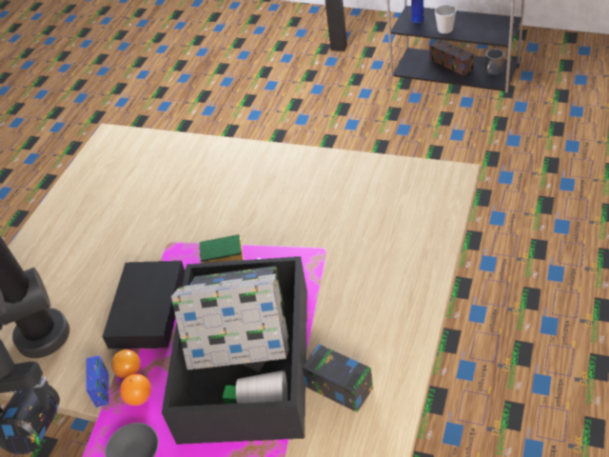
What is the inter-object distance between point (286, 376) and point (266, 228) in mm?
455

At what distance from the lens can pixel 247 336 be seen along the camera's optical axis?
155.9 cm

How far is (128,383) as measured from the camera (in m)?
1.61

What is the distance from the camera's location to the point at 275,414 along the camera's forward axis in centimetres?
147.2

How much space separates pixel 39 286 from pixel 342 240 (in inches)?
27.84

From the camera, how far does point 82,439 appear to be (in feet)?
7.59

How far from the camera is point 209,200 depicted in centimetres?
206.3

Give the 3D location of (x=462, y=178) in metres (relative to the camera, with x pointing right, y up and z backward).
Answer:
(0.408, 0.129, -2.000)

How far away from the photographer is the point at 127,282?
1825 millimetres

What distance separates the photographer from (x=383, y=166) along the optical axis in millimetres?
2073

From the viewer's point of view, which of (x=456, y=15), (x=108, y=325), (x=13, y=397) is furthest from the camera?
(x=456, y=15)

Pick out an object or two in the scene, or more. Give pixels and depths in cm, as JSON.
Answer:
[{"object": "cup", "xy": [262, 388], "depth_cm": 154.0}]

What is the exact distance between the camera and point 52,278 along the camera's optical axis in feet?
6.34

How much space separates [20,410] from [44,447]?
1162mm

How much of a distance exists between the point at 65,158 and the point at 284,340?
2050 mm

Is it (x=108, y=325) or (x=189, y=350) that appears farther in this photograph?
(x=108, y=325)

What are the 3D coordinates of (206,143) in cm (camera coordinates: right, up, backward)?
(-28.1, 24.5, -223.7)

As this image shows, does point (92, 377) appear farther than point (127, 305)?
No
